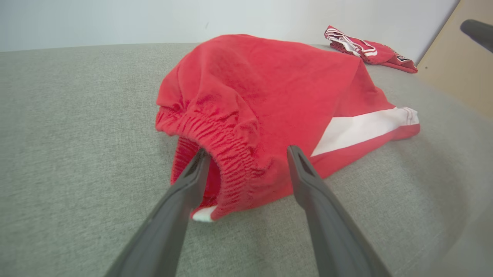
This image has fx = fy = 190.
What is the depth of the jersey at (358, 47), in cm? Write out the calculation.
True size ≈ 25.4 cm
Edges: (324, 35), (417, 68)
Apparent size = sqrt((417 - 324)^2 + (68 - 35)^2) = 99 px
Distance = focal length * true size / apparent size = 190 * 25.4 / 99 = 48.7 cm
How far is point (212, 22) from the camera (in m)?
0.535
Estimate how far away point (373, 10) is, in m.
0.716
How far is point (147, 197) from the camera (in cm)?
13.5
